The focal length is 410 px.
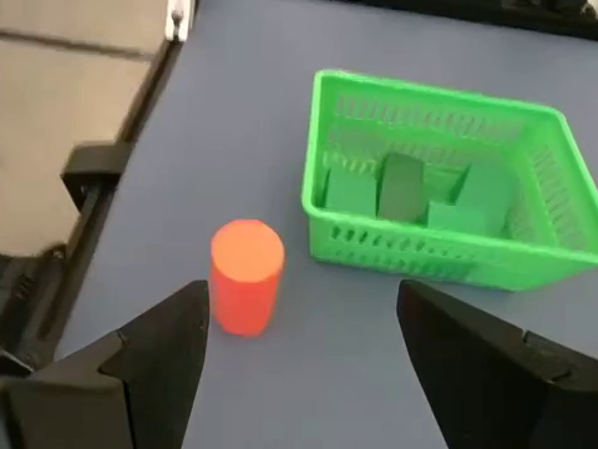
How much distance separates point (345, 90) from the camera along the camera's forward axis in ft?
0.81

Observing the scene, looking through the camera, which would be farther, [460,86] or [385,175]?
[460,86]

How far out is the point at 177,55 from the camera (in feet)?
1.08

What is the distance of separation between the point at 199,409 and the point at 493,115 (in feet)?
0.77

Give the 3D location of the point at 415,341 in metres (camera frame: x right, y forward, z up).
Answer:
(0.027, 0.097, -0.027)

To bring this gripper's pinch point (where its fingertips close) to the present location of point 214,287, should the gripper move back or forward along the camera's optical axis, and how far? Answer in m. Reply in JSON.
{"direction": "forward", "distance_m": 0.063}

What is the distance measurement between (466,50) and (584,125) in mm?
120

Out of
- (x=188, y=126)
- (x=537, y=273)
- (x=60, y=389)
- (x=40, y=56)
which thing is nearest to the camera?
(x=60, y=389)

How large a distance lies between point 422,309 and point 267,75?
27.9cm

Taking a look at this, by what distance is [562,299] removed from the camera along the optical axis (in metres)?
0.24

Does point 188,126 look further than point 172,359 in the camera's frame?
Yes

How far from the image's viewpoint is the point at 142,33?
159.2cm

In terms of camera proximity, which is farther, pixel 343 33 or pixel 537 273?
pixel 343 33

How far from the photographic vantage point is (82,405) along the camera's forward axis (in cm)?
4.4

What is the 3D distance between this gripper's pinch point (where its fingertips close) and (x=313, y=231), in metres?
0.09

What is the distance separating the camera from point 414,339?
3.86 inches

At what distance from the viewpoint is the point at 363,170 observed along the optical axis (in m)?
0.28

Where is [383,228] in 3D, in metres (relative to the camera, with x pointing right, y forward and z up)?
(0.037, 0.186, -0.002)

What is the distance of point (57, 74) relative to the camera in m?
1.38

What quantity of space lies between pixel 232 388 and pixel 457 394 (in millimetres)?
129

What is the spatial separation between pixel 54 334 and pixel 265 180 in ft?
0.49

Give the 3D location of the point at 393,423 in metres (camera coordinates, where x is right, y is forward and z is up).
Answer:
(0.043, 0.190, -0.092)

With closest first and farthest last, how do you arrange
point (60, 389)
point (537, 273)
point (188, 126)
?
1. point (60, 389)
2. point (537, 273)
3. point (188, 126)

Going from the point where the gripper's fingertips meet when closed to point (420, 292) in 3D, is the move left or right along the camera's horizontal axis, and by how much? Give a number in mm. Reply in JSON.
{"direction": "right", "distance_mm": 27}

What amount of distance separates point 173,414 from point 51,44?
1832 millimetres

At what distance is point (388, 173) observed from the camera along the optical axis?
25.8cm

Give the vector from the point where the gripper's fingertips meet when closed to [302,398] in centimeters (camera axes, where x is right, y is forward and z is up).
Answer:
(0.0, 7.9, -6.2)
